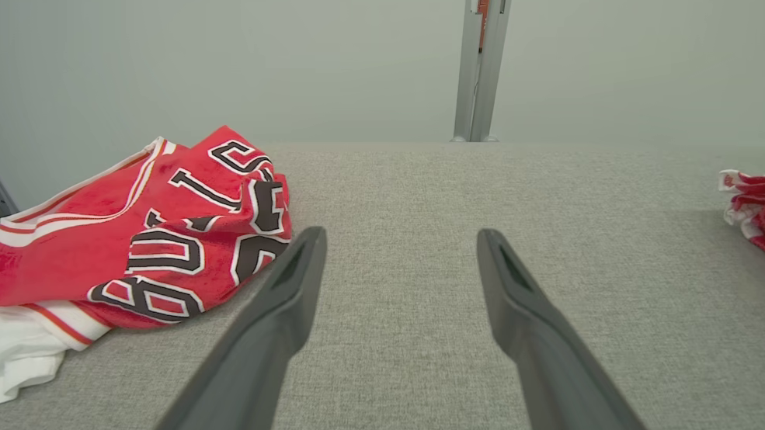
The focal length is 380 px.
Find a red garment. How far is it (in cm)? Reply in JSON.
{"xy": [132, 252], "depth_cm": 21.8}
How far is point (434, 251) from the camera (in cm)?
26.6
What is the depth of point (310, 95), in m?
0.71
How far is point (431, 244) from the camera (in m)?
0.27
